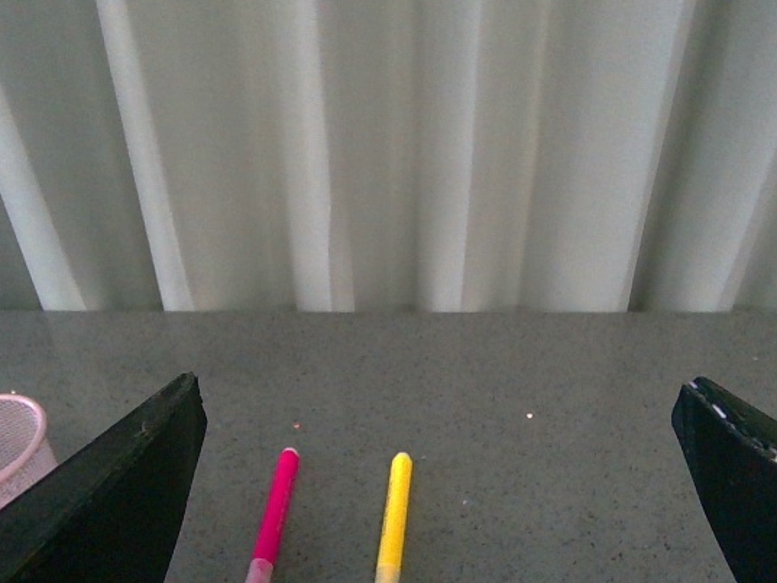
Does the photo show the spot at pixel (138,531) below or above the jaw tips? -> below
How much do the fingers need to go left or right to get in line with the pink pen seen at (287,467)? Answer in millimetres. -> left by 82
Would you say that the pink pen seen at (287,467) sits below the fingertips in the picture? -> yes
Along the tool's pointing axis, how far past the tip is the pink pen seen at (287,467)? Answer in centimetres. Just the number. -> 22.7
